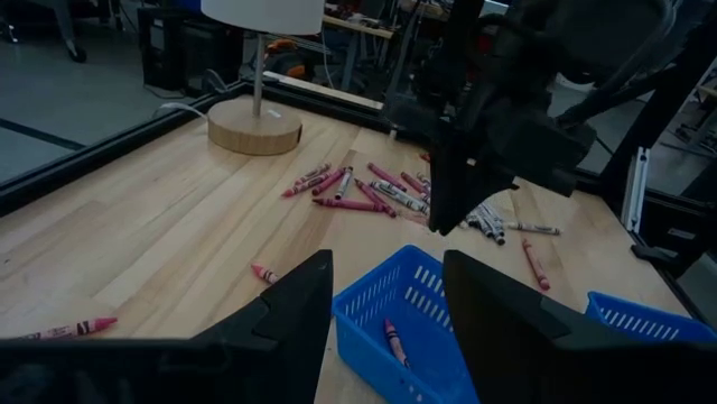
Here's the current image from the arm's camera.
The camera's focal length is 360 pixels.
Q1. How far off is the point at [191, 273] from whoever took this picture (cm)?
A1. 32.3 centimetres

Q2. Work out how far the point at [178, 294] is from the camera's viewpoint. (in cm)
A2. 30.2 centimetres

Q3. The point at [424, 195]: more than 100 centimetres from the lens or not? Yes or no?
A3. No

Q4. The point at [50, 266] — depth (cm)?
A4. 29.7 centimetres

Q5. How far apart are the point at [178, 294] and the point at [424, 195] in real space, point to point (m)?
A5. 0.345 metres

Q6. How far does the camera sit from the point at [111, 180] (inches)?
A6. 16.0 inches

